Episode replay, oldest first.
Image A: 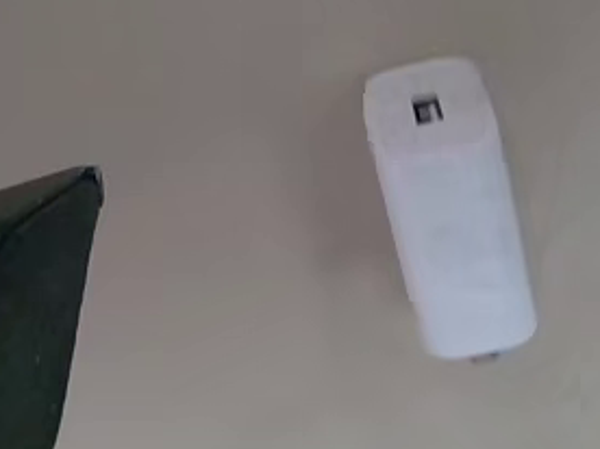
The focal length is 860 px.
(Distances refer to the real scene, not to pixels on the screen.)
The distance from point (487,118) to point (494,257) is one inch.
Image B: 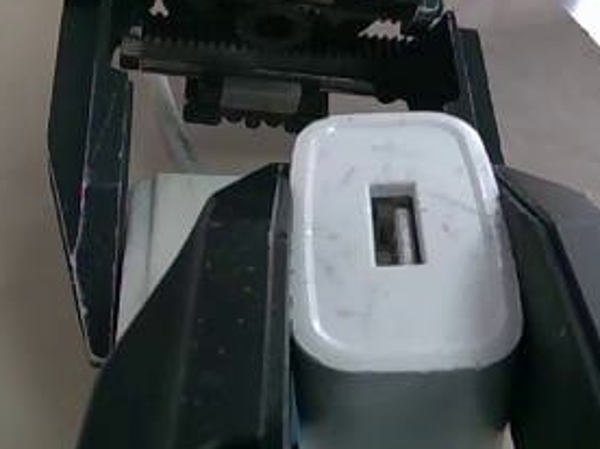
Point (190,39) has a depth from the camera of seven inches.
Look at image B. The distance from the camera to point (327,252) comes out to three inches.
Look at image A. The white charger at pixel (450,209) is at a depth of six inches.
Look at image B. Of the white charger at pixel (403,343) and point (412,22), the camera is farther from point (412,22).
